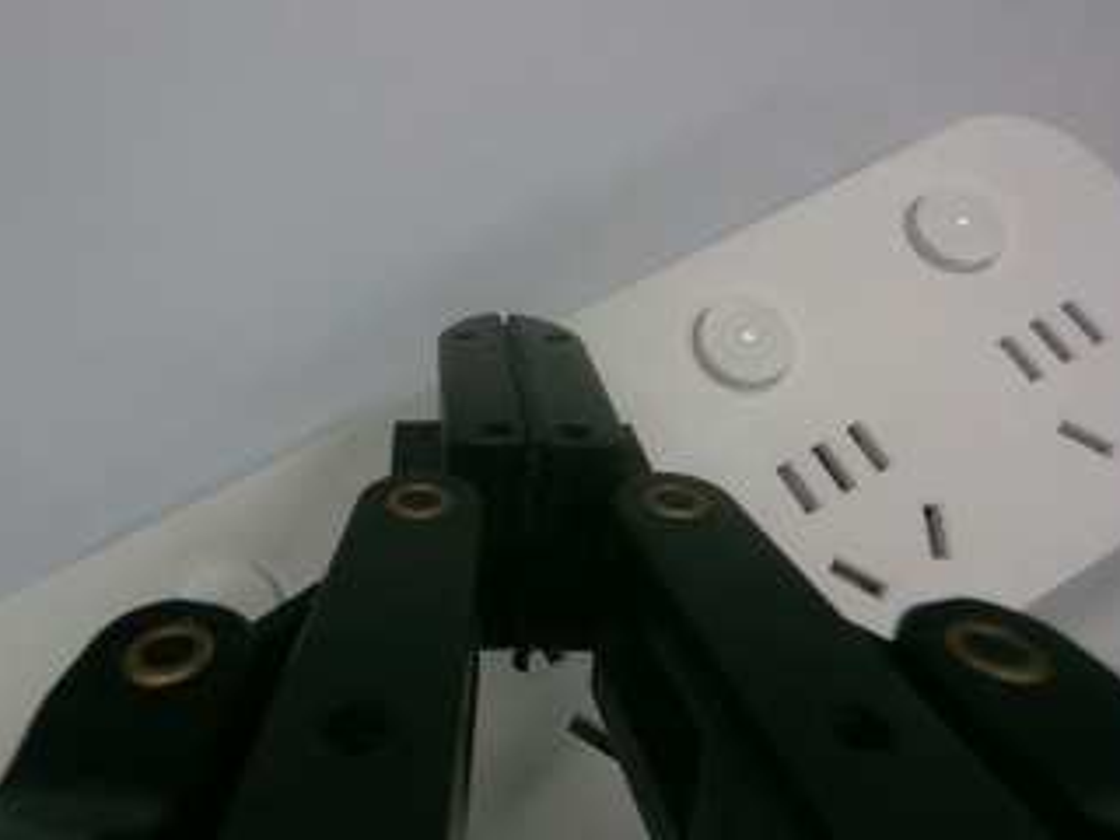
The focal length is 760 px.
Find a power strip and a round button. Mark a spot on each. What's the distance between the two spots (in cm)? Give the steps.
Power strip: at (904, 362), depth ≈ 11.3 cm
Round button: at (957, 225), depth ≈ 11.8 cm
Difference in the image plane ≈ 2.5 cm
Depth difference = 11.8 − 11.3 = 0.5 cm
Straight-line distance = √(difference in the image plane² + depth difference²) = √(2.5² + 0.5²) = 2.5 cm
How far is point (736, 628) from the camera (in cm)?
5.9
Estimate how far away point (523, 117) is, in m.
0.168
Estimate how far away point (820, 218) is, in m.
0.121
